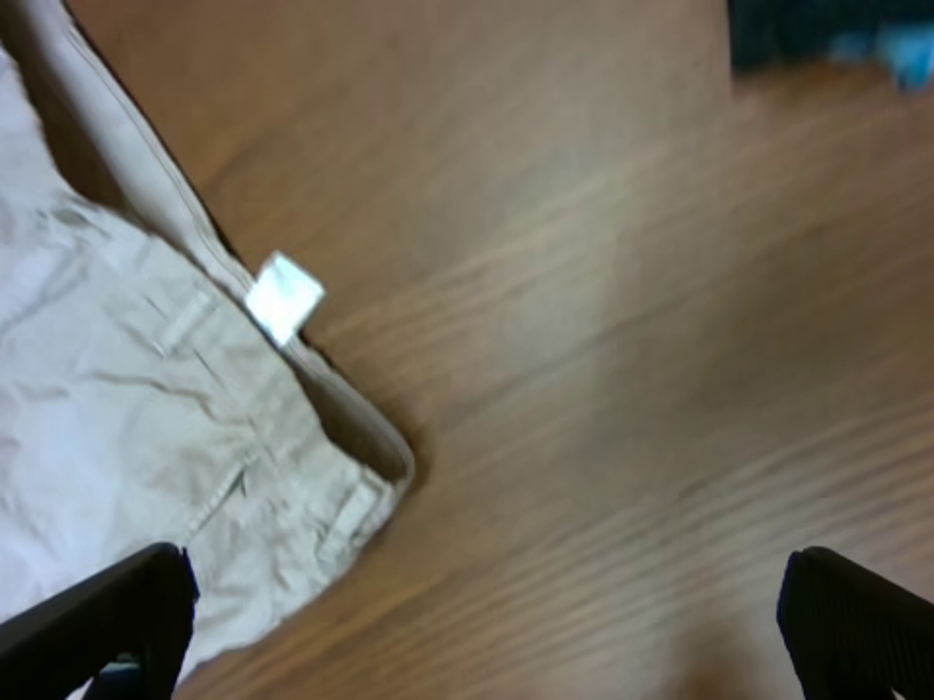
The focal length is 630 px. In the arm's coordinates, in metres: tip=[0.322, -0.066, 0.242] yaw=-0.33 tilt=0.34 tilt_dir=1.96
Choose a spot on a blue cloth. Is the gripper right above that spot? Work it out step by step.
Blue cloth: pixel (923, 47)
Going straight down, the gripper lands at: (594, 333)
Gap right in the picture ~ 0.127 m
Gap up in the picture ~ 0.126 m
Picture right, in the arm's axes = (cos(yaw), sin(yaw)) = (cos(-0.33), sin(-0.33)) = (0.946, -0.324)
Picture up, in the arm's axes = (-sin(yaw), cos(yaw)) = (0.324, 0.946)
Move = gap right * picture right + gap up * picture up = 0.127 * (0.946, -0.324) + 0.126 * (0.324, 0.946) = (0.161, 0.078) m
Target = tip + move = (0.322, -0.066) + (0.161, 0.078) = (0.483, 0.012) m
Distance to move = sqrt(0.161**2 + 0.078**2) = 0.179 m
Lined up (within 0.02 m)? 0.179 >= 0.02, so no
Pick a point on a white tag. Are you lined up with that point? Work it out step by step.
White tag: pixel (287, 292)
Going straight down, the gripper lands at: (594, 333)
Gap right in the picture ~ -0.181 m
Gap up in the picture ~ 0.016 m
Picture right, in the arm's axes = (cos(yaw), sin(yaw)) = (cos(-0.33), sin(-0.33)) = (0.946, -0.324)
Picture up, in the arm's axes = (-sin(yaw), cos(yaw)) = (0.324, 0.946)
Move = gap right * picture right + gap up * picture up = -0.181 * (0.946, -0.324) + 0.016 * (0.324, 0.946) = (-0.166, 0.074) m
Target = tip + move = (0.322, -0.066) + (-0.166, 0.074) = (0.156, 0.008) m
Distance to move = sqrt((-0.166)**2 + 0.074**2) = 0.182 m
Lined up (within 0.02 m)? 0.182 >= 0.02, so no
